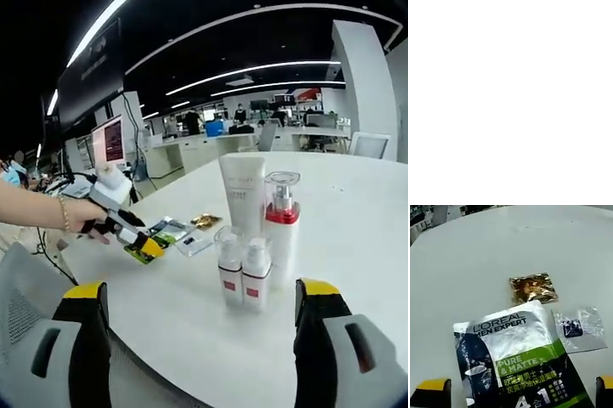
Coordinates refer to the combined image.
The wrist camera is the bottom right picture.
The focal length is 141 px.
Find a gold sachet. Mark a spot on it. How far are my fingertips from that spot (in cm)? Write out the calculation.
Where the fingertips would meet: pixel (519, 370), depth ≈ 12.4 cm
Gold sachet: pixel (533, 287), depth ≈ 20.7 cm
Forward = object depth − fingertip depth = 20.7 − 12.4 = 8.3 cm
Right of the fingertips ≈ 2.0 cm
Down from the fingertips ≈ -9.3 cm
Distance = √(forward² + right² + down²) = √(8.3² + 2.0² + (-9.3)²) = 12.6 cm
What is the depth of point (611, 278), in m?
0.219
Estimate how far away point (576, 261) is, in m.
0.252
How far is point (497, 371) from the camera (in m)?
0.135
